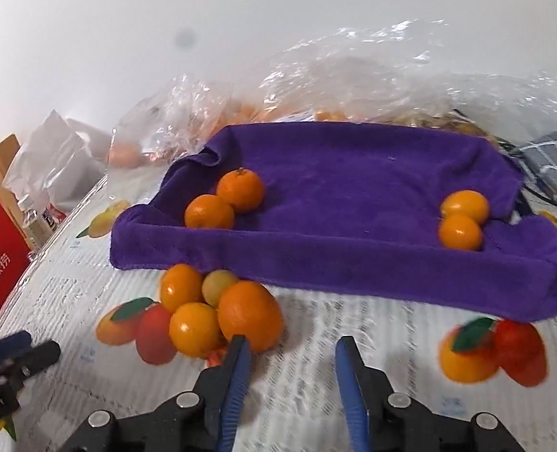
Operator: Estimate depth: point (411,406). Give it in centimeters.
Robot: 6.1 centimeters
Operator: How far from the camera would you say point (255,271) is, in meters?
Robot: 0.201 meters
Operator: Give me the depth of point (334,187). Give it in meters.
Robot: 0.284 meters
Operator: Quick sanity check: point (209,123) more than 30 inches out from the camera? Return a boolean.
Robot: false
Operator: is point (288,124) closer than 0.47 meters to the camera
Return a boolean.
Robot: true
